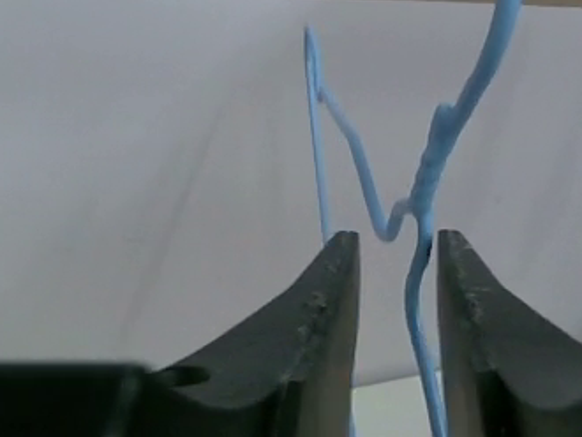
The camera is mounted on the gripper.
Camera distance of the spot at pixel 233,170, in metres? 0.518
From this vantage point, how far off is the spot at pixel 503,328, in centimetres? 9.0
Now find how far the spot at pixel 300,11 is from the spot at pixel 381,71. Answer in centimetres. 8.0
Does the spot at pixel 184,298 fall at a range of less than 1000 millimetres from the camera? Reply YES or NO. YES
